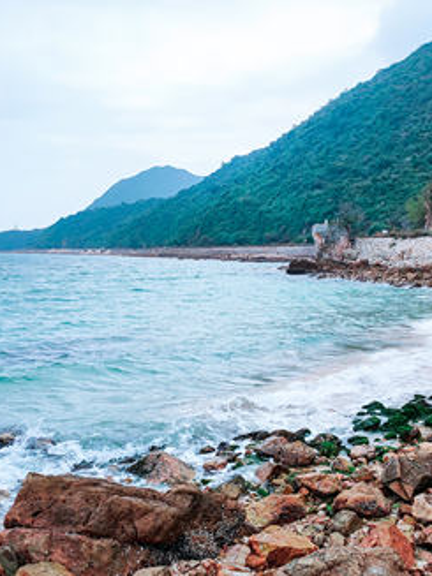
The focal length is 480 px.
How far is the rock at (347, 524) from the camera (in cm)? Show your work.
Edges: (329, 522), (361, 522)
True size ≈ 26.3 cm
Size in the image = 361 − 329 = 32 px
Depth = focal length × true size ÷ size in the image = 480 × 26.3 ÷ 32 = 394.5 cm
